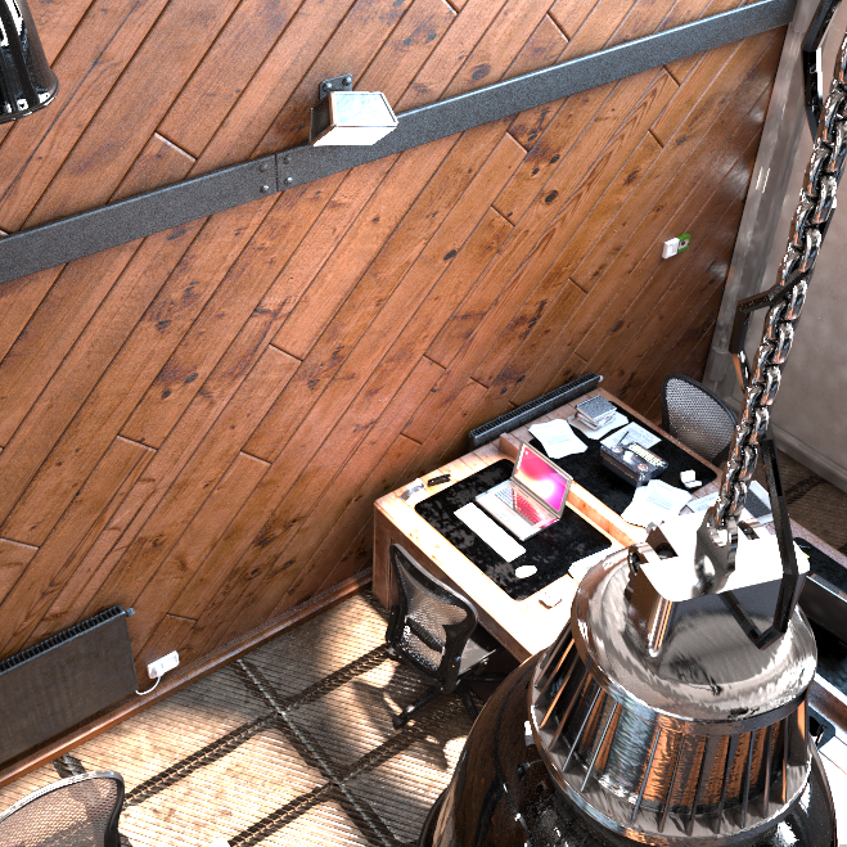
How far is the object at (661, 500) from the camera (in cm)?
615.0
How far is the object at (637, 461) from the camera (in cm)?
634.4
